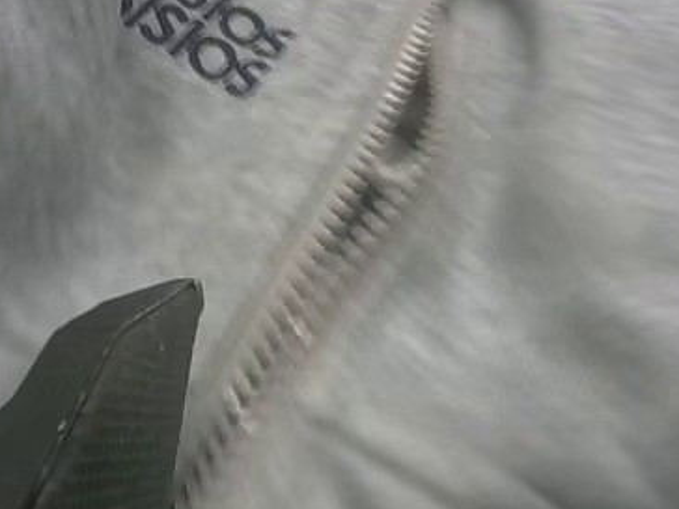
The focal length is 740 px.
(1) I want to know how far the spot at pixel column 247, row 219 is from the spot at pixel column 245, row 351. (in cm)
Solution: 2.3cm.
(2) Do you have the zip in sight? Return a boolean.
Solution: True
